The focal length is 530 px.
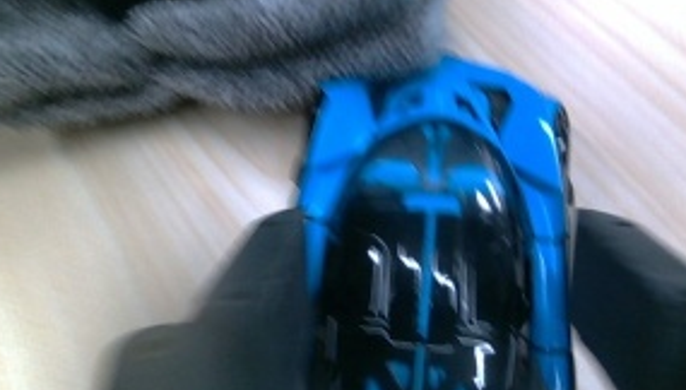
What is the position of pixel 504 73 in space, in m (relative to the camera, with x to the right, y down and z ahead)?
(0.045, -0.034, 0.144)

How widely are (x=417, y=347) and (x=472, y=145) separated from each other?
0.055 m

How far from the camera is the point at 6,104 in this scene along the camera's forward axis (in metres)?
0.153

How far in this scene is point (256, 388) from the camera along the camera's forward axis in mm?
68

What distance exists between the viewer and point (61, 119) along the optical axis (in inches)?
6.36

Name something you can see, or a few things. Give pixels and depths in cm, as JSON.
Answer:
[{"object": "car", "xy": [432, 253], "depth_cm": 10.0}, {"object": "cloth", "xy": [184, 10], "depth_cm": 14.6}]

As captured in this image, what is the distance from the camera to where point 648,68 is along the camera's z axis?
16.3 cm

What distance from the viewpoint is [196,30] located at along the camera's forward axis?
0.144 m

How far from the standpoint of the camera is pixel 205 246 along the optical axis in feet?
0.482

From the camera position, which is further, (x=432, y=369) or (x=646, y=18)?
(x=646, y=18)

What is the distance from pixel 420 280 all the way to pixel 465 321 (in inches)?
0.45

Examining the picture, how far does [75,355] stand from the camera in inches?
5.33

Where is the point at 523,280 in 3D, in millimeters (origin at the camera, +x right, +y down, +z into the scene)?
(37, 17, 102)

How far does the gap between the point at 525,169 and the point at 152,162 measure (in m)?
0.109

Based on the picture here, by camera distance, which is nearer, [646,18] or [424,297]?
[424,297]

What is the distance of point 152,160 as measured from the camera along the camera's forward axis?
16.4 cm

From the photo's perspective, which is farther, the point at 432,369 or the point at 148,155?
the point at 148,155
